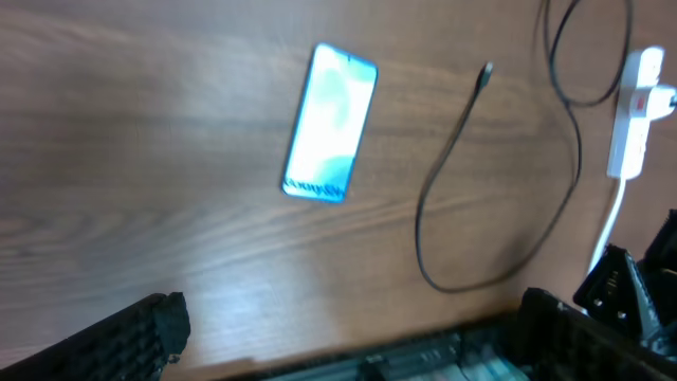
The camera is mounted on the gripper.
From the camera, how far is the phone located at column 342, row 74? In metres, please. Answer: ~0.351 metres.
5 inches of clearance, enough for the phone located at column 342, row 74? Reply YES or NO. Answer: YES.
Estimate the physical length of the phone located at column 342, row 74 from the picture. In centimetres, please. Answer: ~15.5 centimetres.
